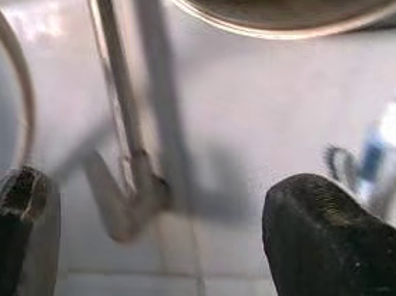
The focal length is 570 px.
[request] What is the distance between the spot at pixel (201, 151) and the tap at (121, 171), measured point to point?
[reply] 6.4 cm or so.
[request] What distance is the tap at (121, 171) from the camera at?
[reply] Looks like 39.9 cm.
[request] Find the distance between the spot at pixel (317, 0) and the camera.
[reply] 31.6 cm or so.
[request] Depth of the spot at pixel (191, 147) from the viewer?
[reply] Estimated at 42.9 cm.
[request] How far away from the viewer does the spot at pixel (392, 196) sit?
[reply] It's roughly 32.3 cm from the lens.
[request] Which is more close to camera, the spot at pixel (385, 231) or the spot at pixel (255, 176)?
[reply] The closer one is the spot at pixel (385, 231).
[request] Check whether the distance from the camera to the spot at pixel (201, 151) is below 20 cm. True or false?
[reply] False
